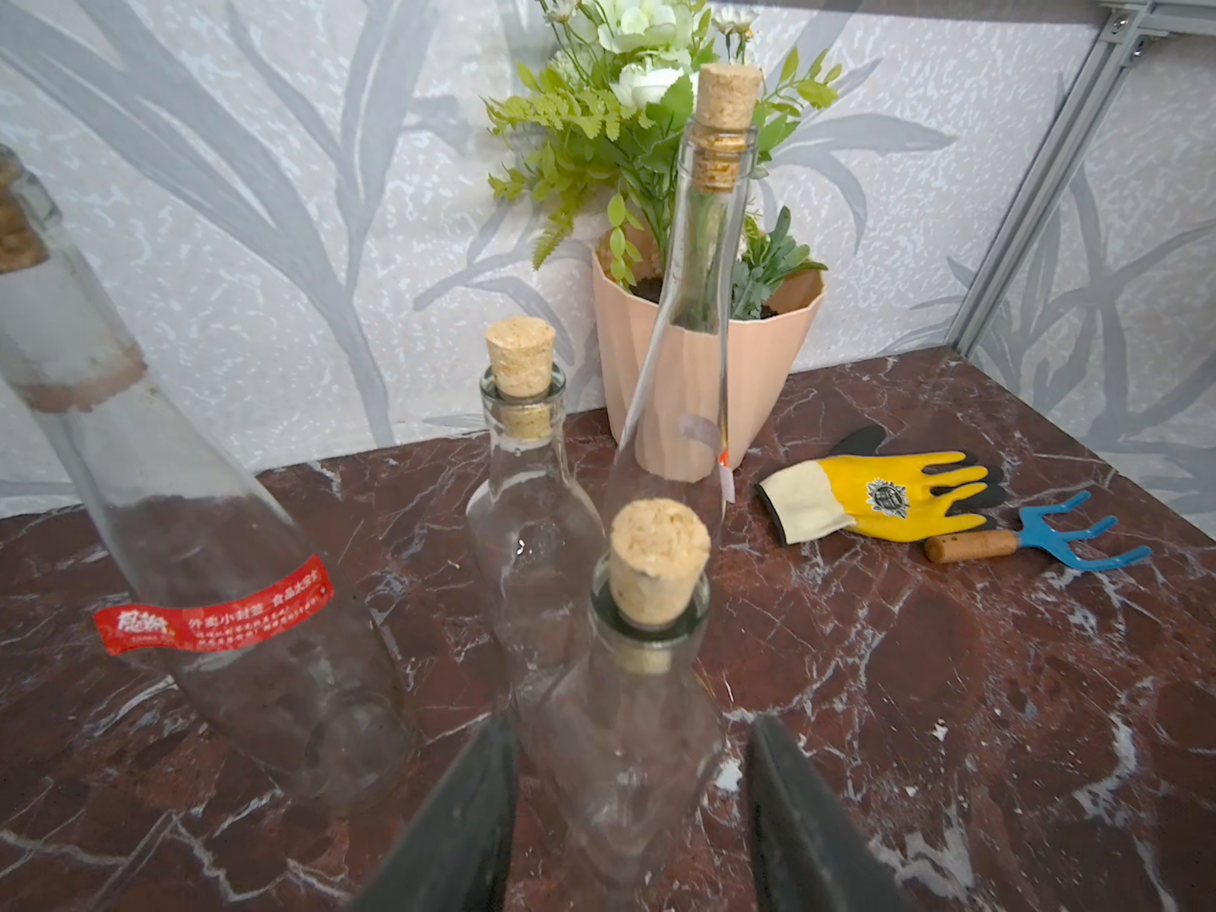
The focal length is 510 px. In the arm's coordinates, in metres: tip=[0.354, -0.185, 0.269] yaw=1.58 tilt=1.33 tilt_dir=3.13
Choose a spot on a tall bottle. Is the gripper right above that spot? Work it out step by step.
Tall bottle: at (163, 489)
Spot straight below the gripper: below the image
Offset right in the image ≈ -0.144 m
Offset up in the image ≈ 0.075 m
Image right, in the arm's axes = (cos(yaw), sin(yaw)) = (cos(1.58), sin(1.58)) = (-0.009, 1.000)
Image up, in the arm's axes = (-sin(yaw), cos(yaw)) = (-1.000, -0.009)
Move = offset right * image right + offset up * image up = -0.144 * (-0.009, 1.000) + 0.075 * (-1.000, -0.009) = (-0.074, -0.145) m
Goal = tip + move = (0.354, -0.185) + (-0.074, -0.145) = (0.280, -0.330) m
Distance to move = sqrt((-0.074)^2 + (-0.145)^2) = 0.163 m
Lined up (within 0.02 m)? 0.163 >= 0.02, so no
